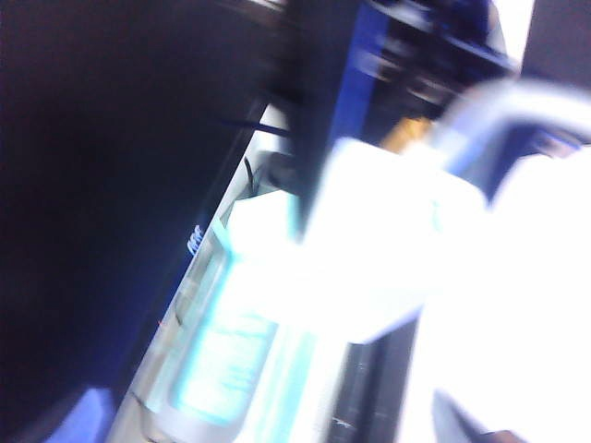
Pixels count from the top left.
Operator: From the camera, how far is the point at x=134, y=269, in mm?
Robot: 306 mm
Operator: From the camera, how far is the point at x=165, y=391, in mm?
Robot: 384 mm
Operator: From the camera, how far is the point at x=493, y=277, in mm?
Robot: 367 mm
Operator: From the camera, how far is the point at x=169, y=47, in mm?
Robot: 341 mm
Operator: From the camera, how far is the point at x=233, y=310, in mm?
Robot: 408 mm
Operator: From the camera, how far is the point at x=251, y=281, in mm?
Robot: 427 mm
